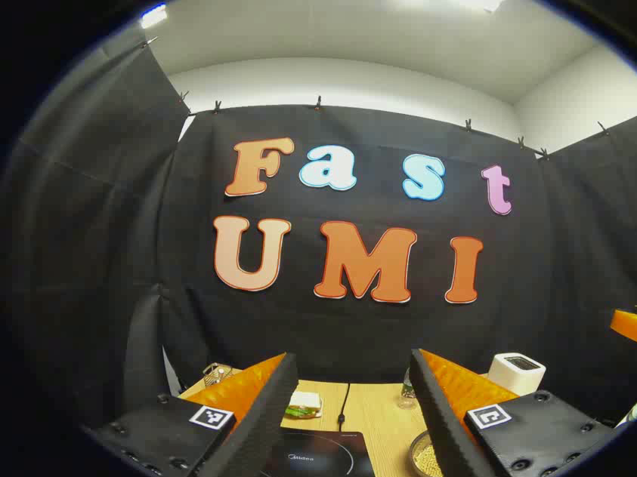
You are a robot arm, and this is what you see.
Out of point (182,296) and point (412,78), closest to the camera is point (182,296).
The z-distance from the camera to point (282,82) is 131 cm.
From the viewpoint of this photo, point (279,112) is 107 cm away.
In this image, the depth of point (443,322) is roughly 82 cm.
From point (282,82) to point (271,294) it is 150 cm.
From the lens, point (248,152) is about 103 cm away.
